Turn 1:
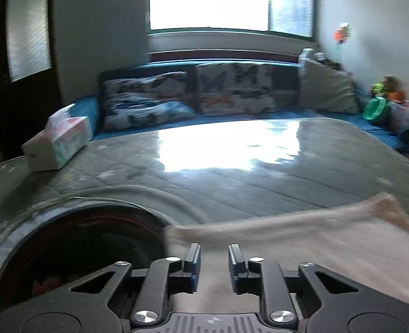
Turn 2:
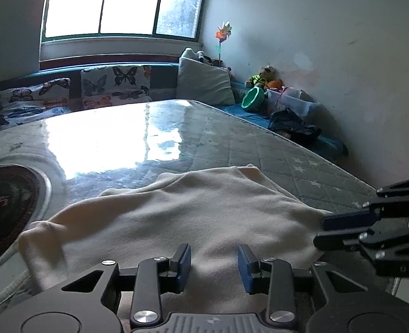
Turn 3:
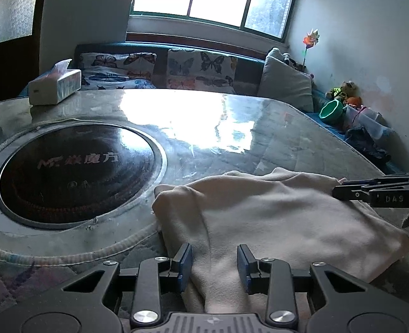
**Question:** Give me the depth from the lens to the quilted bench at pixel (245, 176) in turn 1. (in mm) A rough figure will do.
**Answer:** Around 297 mm.

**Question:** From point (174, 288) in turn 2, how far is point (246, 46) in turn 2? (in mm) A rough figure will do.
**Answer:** My estimate is 2746 mm.

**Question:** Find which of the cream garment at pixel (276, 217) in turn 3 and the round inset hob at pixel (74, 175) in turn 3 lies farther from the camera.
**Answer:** The round inset hob is further.

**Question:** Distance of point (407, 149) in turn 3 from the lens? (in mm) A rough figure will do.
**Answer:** 1422 mm.

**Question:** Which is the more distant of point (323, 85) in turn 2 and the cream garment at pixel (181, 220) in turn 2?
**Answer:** Point (323, 85) in turn 2 is the farther one.

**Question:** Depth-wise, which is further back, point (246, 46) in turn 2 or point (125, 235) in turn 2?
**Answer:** Looks like point (246, 46) in turn 2.

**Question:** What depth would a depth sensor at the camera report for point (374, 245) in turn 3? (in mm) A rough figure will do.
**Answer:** It's 195 mm away.

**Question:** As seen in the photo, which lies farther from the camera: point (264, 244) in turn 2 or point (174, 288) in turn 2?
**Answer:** I think point (264, 244) in turn 2.

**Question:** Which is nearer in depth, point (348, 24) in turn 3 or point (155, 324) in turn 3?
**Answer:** point (155, 324) in turn 3

